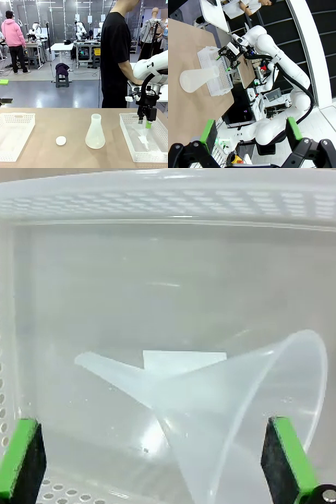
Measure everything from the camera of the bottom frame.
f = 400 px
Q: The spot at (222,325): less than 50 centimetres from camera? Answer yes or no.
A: Yes
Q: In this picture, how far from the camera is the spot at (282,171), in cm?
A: 12 centimetres
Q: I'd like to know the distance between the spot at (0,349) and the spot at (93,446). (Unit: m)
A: 0.10 metres
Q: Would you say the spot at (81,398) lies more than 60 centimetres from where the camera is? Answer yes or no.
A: No
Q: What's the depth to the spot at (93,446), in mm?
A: 264 millimetres
